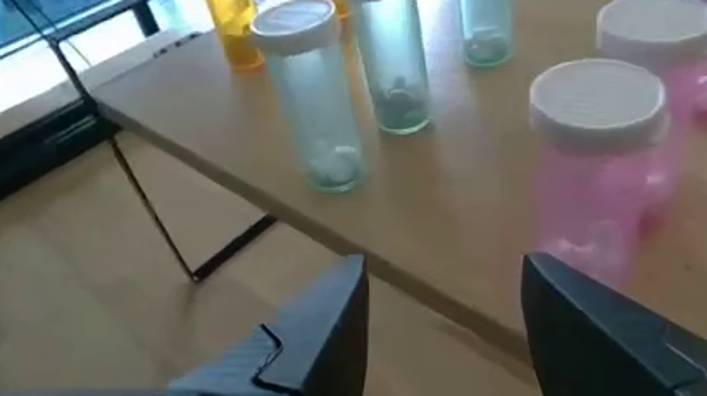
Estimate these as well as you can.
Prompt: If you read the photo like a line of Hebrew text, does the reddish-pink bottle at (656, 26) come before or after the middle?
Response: before

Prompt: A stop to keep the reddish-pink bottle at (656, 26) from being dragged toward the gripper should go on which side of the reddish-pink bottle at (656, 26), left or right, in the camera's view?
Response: left

